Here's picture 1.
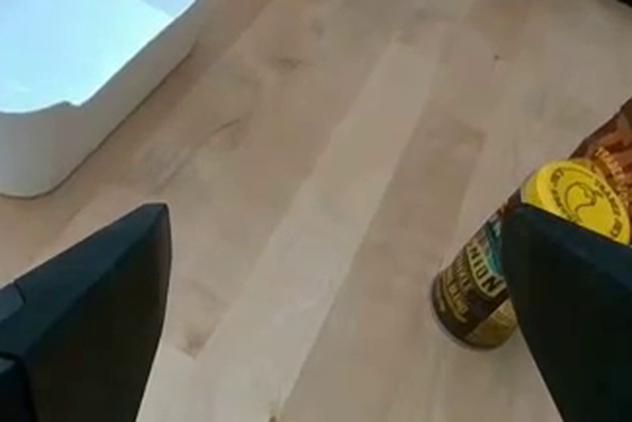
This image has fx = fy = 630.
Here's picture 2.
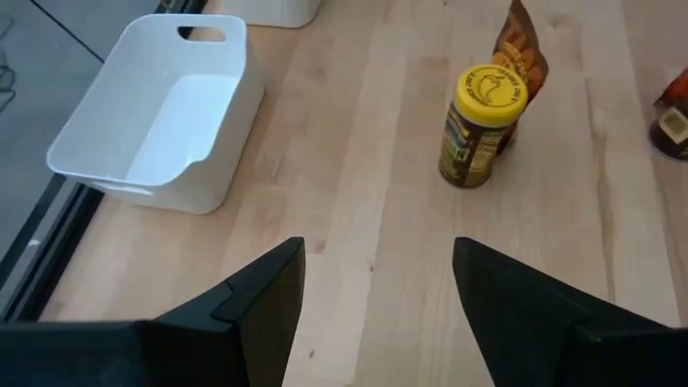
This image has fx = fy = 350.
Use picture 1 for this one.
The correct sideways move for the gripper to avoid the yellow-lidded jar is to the left.
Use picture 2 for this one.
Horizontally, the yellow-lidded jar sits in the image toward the right.
